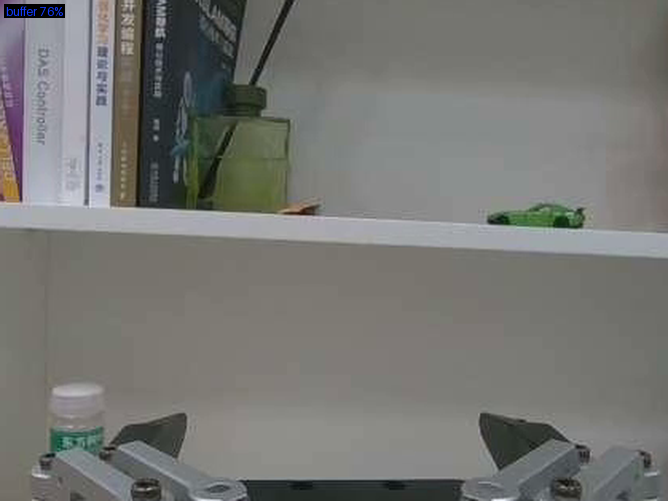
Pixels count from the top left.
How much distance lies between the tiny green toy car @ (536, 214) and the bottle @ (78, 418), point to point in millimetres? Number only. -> 414
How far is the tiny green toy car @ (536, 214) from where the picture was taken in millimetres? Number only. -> 556
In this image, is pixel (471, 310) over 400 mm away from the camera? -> Yes
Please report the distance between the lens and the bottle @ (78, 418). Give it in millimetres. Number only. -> 466
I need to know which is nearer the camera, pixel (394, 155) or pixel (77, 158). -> pixel (77, 158)
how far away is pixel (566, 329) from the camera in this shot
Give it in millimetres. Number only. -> 721
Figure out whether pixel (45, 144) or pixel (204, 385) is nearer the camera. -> pixel (45, 144)
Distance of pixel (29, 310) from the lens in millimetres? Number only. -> 620
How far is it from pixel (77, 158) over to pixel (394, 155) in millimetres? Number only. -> 342
